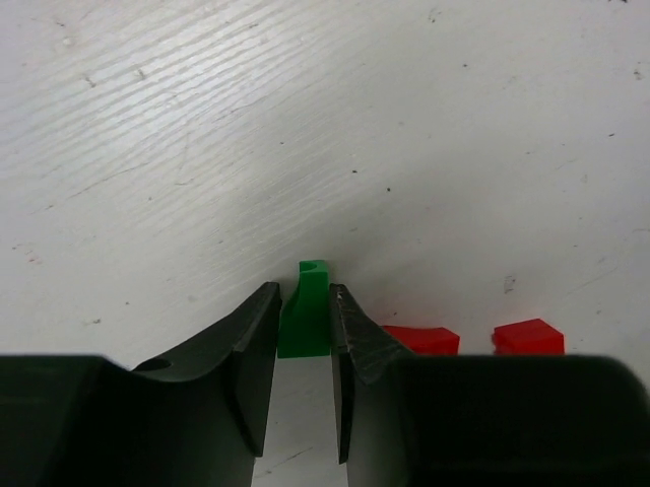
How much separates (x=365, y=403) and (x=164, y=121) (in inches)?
4.88

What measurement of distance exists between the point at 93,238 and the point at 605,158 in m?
0.193

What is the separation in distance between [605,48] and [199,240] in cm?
16.2

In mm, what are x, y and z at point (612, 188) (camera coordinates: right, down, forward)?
(115, -23, 153)

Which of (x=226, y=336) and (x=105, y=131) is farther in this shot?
(x=105, y=131)

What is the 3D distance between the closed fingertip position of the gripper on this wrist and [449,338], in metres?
0.058

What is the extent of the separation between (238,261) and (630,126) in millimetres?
156

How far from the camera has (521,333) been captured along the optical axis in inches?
6.08

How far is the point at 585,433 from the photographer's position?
0.030 m

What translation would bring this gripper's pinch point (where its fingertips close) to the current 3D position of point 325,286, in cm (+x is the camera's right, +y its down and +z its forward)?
(0.8, -0.2, -0.2)

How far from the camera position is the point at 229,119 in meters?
0.138

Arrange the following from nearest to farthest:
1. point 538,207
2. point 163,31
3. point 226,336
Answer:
point 226,336, point 163,31, point 538,207

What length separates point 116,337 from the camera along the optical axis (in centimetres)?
15.2

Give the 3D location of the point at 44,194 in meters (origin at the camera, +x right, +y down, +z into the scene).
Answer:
(-0.096, -0.019, 0.139)

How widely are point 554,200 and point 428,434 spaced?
0.490 ft

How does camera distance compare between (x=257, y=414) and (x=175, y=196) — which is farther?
(x=175, y=196)

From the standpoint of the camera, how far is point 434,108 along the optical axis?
5.58 inches

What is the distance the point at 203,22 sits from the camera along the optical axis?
0.131m

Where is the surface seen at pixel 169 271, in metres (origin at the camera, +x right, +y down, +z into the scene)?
(-0.055, 0.009, 0.148)

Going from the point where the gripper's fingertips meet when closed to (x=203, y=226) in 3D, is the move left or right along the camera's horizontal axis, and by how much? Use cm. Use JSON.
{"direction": "left", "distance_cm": 3.6}

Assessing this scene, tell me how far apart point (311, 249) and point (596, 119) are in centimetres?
11.7

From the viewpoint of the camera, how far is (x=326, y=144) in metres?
0.142

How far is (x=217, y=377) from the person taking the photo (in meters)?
0.068

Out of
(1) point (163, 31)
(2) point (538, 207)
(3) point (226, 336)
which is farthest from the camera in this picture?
(2) point (538, 207)

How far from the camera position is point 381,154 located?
144 millimetres

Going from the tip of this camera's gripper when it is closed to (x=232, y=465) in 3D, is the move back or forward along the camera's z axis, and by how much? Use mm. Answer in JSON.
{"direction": "back", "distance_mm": 69}
